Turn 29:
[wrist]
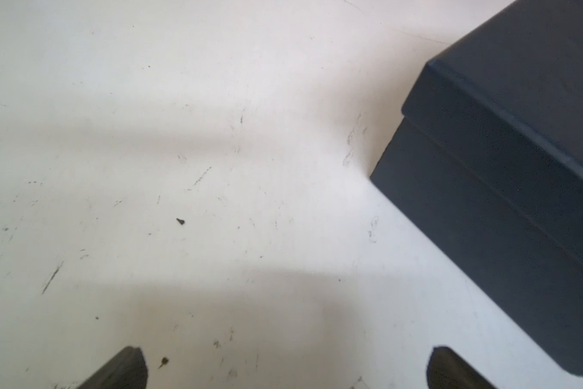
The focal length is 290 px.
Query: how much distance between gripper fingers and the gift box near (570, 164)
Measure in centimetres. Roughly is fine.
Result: About 11 centimetres.
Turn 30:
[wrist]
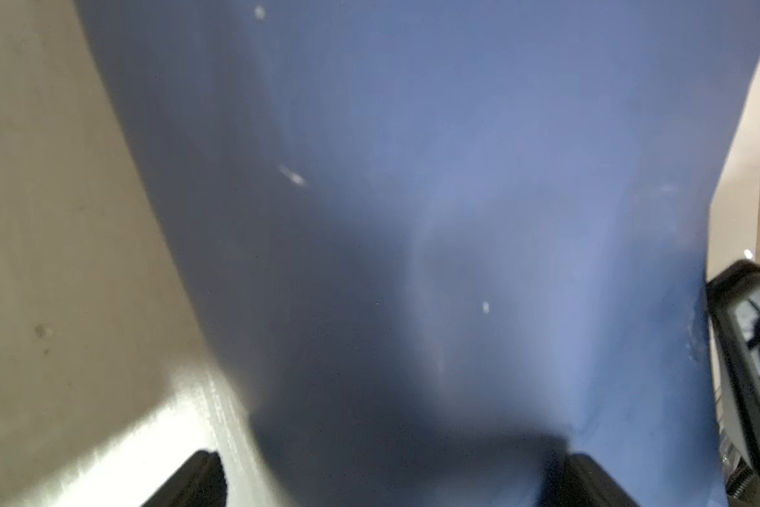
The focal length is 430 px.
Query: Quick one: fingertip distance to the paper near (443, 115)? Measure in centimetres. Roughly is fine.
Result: About 8 centimetres.
